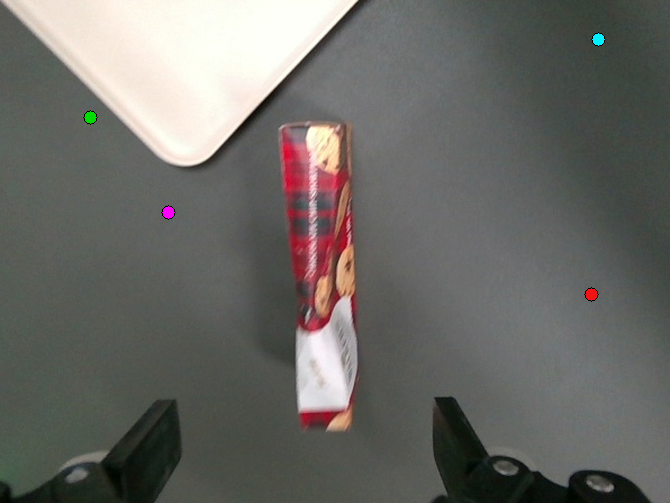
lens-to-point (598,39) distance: 351 millimeters.
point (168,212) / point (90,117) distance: 103 millimeters.
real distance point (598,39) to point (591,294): 217 millimeters.
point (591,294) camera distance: 401 millimeters.
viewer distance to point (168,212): 400 millimeters.
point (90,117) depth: 382 millimeters.
